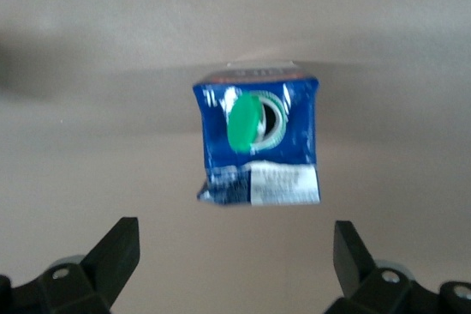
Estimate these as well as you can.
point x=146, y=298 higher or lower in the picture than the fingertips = lower
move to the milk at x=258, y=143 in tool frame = right by 1.0 cm / up by 4.3 cm / forward by 2.5 cm
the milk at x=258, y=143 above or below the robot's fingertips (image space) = above
